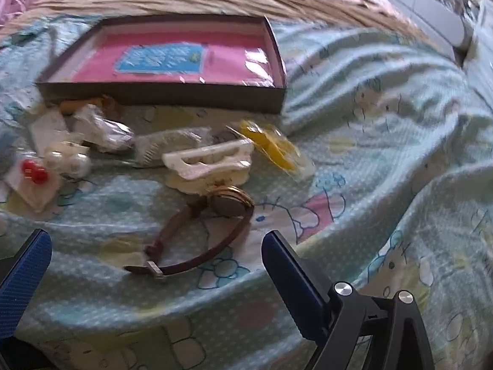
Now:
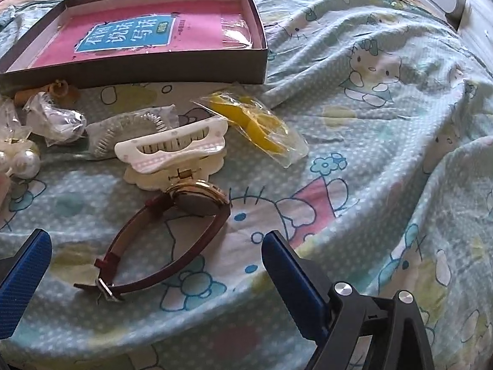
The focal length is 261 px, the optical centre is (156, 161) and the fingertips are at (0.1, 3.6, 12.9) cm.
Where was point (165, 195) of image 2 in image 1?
[203, 198]
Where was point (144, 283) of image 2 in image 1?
[186, 265]
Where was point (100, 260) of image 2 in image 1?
[150, 246]
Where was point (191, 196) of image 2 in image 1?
[225, 198]
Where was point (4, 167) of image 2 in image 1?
[59, 166]
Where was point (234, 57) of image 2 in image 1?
[259, 92]
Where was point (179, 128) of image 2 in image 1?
[216, 146]
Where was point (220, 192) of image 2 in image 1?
[248, 196]
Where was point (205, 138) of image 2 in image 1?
[235, 155]
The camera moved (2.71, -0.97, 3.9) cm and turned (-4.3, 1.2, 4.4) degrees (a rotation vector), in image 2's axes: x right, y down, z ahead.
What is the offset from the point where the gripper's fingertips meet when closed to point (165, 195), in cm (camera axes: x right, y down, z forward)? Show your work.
In image 1: (203, 198)
Lens distortion: small
Without the rotation = (203, 198) rotated by (4.3, -1.2, -4.4) degrees = (199, 175)
Disparity in x = 199 - 165 = 34 px
Pixels from centre = 199 - 156 = 43 px
Depth = (focal length * move right - pixels from centre * move ahead) / disparity = (261 * 2.71 - 43 * 3.9) / 34 = (707.31 - 167.7) / 34 = 539.61 / 34 = 15.9 cm
Right of the camera = (x - centre x) * depth / focal length = (165 - 156) * 15.9 / 261 = 0.5 cm
Down from the camera = (y - centre y) * depth / focal length = (195 - 161) * 15.9 / 261 = 2.1 cm
From the fingertips = (right, down, depth) - fingertips = (0.5, 2.1, 15.9) - (0.1, 3.6, 12.9) = (0.4, -1.5, 3.0) cm
Would closing now pinch that exact spot? no
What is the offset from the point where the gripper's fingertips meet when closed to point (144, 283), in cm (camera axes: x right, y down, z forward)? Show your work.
In image 1: (186, 265)
Lens distortion: too large to triangulate
Depth by eye ~ 12.6 cm
Right of the camera ~ -0.7 cm
Down from the camera ~ 6.4 cm
From the fingertips = (right, down, depth) - fingertips = (-0.7, 6.4, 12.6) - (0.1, 3.6, 12.9) = (-0.8, 2.8, -0.3) cm
Would closing now pinch that exact spot? no
